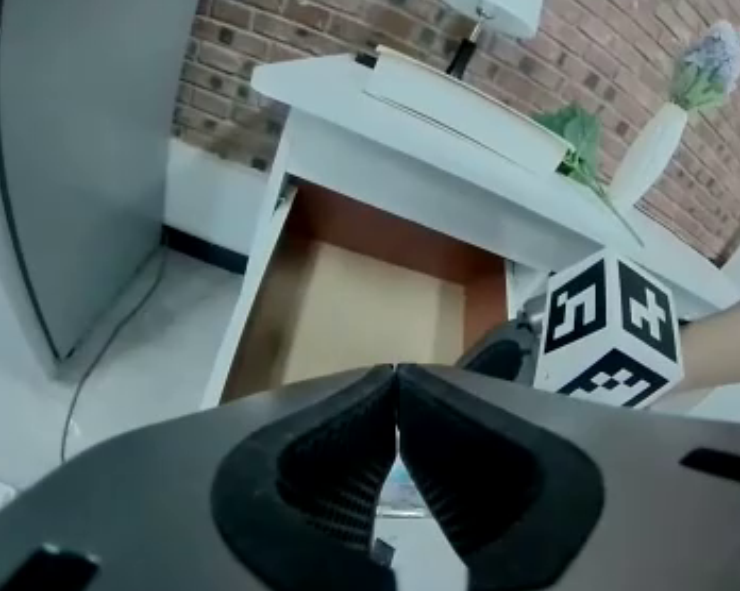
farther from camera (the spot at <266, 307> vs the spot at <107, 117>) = the spot at <107, 117>
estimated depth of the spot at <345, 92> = 0.238 meters
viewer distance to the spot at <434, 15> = 0.549 meters
